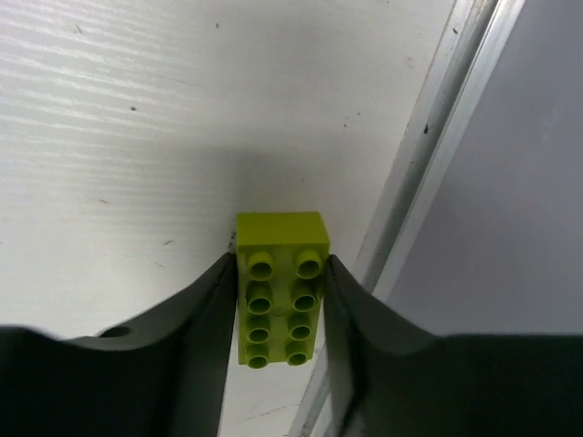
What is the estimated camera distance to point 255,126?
121 millimetres

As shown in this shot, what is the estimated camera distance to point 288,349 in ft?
0.504

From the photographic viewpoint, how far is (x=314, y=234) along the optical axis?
131 millimetres

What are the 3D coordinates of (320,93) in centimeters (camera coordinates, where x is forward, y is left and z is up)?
(11.8, -0.9, 3.9)

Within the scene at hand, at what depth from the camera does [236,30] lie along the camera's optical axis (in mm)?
105

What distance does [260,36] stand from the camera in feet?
0.350

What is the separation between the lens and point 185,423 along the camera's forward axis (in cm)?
7.5

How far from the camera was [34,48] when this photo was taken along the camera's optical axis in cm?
10.0

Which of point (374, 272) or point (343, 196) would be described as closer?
point (343, 196)

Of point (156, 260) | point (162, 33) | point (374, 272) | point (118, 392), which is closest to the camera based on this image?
point (118, 392)

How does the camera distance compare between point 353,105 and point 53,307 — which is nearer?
point 353,105

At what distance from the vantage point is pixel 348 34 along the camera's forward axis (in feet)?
0.360

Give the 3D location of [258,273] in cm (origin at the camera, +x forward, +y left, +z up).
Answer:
(12.9, 1.1, -1.8)

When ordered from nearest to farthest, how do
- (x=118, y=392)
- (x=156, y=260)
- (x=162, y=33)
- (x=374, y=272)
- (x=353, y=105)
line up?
(x=118, y=392) → (x=162, y=33) → (x=353, y=105) → (x=156, y=260) → (x=374, y=272)

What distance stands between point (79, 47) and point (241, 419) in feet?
0.651

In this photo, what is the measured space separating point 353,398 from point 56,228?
0.114 m

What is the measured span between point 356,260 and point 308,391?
9.6 centimetres

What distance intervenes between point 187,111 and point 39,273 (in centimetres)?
8.3

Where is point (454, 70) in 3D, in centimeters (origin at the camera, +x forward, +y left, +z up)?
(12.9, -5.6, 5.1)

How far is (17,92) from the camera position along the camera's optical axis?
0.105 metres

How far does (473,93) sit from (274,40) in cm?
7.7

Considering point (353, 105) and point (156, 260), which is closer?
point (353, 105)
